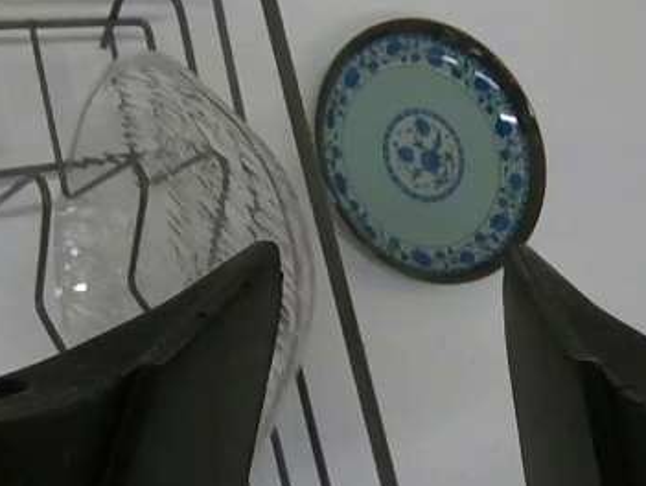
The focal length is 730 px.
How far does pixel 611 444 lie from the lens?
0.215 ft

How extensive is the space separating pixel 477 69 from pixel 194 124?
0.783 feet

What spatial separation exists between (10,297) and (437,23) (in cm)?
25.9

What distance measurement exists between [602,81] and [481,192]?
0.147 meters

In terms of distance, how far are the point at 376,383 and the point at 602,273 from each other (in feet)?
0.582

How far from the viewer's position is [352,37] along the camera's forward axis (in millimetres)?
398

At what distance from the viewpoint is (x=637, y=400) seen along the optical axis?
68 mm

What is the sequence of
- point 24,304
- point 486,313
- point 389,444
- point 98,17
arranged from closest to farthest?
point 24,304, point 98,17, point 389,444, point 486,313

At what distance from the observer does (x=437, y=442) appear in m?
0.383

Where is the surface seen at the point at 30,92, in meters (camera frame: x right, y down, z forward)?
(-0.125, -0.065, 0.323)

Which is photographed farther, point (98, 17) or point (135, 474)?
point (98, 17)

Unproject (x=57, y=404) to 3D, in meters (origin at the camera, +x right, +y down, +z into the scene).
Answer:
(-0.024, 0.015, 0.073)

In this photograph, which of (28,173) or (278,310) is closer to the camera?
(278,310)

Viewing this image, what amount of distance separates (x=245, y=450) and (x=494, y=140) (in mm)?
331

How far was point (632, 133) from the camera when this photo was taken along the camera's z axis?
1.590ft

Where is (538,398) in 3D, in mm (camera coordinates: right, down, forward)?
(32, 23, 105)

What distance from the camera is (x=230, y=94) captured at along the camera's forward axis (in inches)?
14.28

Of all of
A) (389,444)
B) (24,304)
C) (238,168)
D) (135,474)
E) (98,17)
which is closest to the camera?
(135,474)

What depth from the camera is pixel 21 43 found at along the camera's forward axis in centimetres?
32.5

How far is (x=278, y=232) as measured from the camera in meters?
0.212

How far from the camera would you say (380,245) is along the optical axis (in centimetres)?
37.6

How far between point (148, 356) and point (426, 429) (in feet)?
1.020
